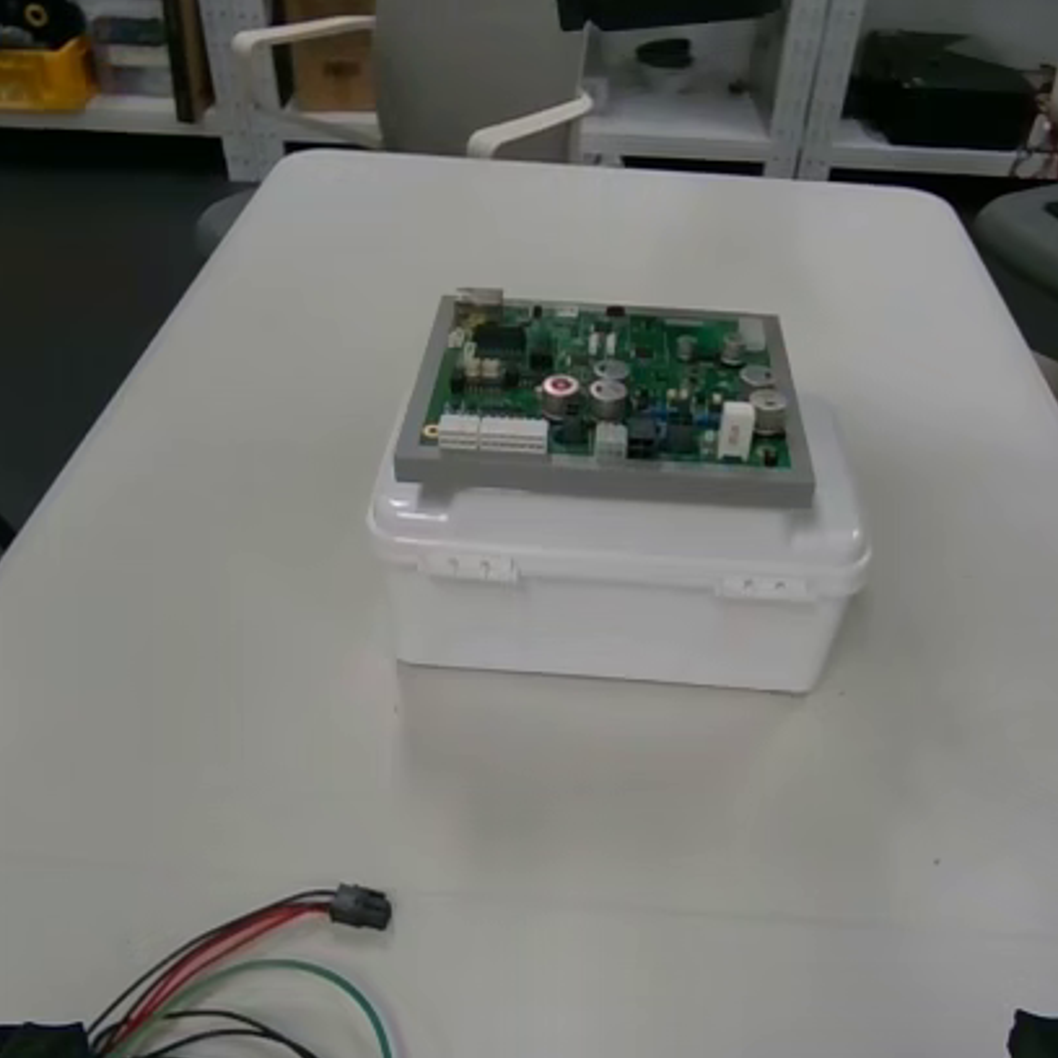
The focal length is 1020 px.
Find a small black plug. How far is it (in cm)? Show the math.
Pixel: (348, 903)
Endpoints: (330, 902), (389, 910)
Span in the image = √((389 − 330)² + (910 − 902)²) = 60 px
Physical span ≈ 2.6 cm
Distance from the camera = focal length × physical span / span in the image = 1020 × 2.6 / 60 = 44.2 cm
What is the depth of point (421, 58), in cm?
152.2
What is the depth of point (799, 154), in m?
2.613
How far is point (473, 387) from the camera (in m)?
0.524
